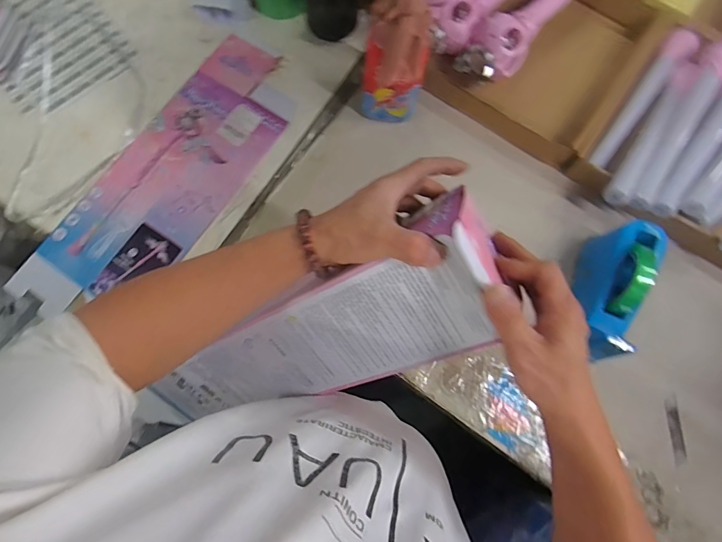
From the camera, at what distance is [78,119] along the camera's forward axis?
704 millimetres

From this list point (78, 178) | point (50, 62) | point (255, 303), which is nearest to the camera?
point (255, 303)

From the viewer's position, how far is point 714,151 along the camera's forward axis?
24.80 inches

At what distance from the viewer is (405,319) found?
0.336 meters

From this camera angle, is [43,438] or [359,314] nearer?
[43,438]

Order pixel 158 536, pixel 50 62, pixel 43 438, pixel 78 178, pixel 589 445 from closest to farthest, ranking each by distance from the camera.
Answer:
pixel 158 536 < pixel 43 438 < pixel 589 445 < pixel 78 178 < pixel 50 62

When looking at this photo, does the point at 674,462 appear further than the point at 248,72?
No

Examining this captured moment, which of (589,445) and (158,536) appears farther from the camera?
(589,445)

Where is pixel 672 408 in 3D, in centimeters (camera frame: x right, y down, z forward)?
(47.6, 21.1, 60.8)

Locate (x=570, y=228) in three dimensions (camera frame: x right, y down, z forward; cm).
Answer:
(36.8, -7.5, 70.0)

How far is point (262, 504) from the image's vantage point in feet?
0.755

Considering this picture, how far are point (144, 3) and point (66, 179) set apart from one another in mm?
393

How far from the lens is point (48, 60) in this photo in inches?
29.17

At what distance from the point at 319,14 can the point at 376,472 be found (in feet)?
2.448

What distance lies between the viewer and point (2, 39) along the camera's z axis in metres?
0.732

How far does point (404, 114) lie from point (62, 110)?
0.611m

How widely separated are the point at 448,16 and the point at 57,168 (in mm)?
714

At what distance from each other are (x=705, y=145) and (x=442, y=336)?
62.4 centimetres

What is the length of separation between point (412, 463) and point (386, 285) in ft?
0.517

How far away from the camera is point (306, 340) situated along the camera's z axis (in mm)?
378

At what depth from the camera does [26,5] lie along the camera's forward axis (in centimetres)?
76.6

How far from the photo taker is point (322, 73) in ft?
2.388

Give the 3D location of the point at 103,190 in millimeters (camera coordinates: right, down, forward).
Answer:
(-432, -136, 668)
